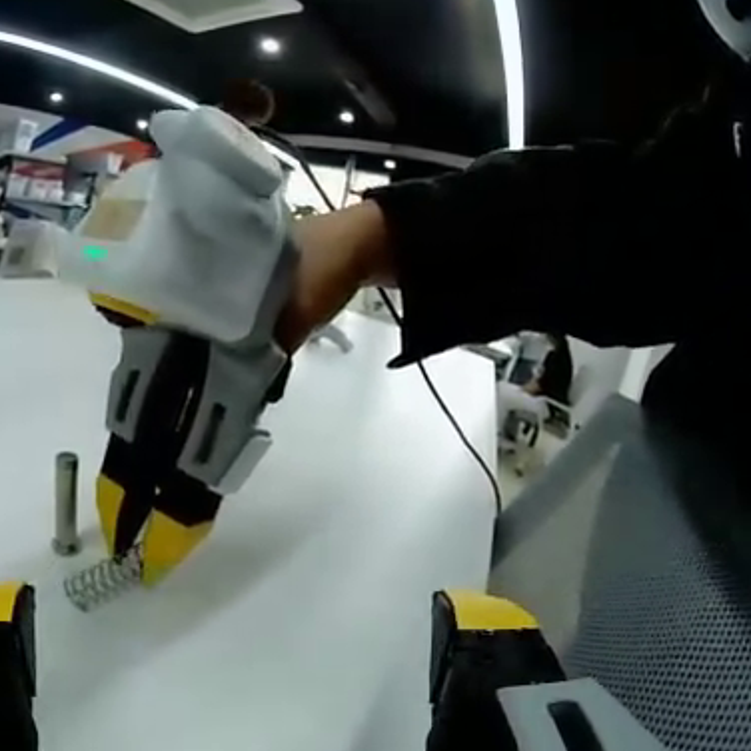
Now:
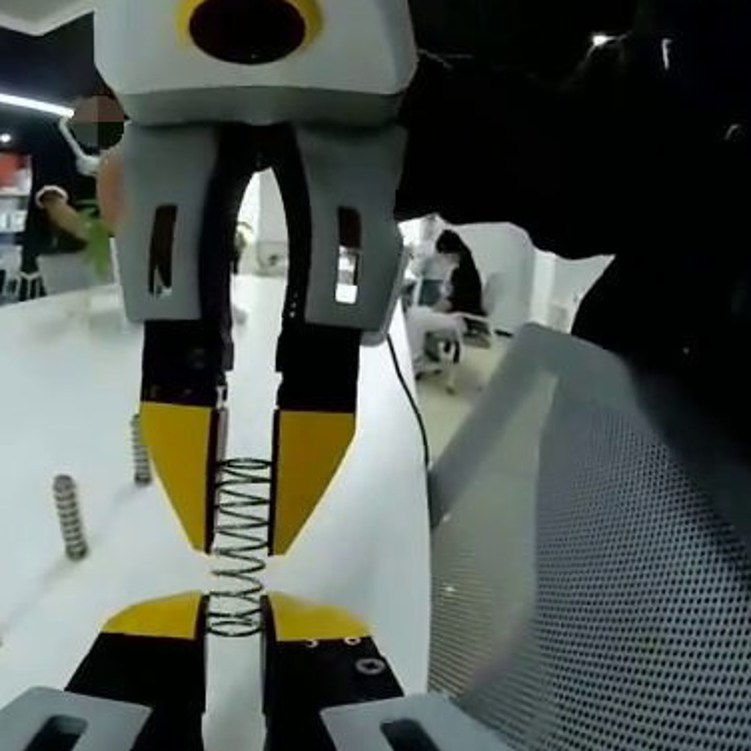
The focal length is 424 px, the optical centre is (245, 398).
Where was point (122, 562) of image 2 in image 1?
hidden
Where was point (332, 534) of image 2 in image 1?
[399, 542]
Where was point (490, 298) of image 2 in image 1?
[577, 389]
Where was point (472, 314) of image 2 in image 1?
[557, 401]
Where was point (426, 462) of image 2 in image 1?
[491, 508]
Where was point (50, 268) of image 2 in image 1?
hidden
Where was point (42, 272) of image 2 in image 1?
hidden
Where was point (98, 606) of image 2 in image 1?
hidden
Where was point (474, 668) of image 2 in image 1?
hidden
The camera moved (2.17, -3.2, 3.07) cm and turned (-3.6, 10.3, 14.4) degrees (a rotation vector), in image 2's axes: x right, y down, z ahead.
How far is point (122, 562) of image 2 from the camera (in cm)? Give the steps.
In image 1: hidden, so can't triangulate
Estimated depth ≈ 24.8 cm
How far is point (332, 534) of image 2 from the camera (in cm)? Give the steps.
In image 1: (399, 542)
Lens distortion: too large to triangulate
Estimated depth ≈ 28.3 cm
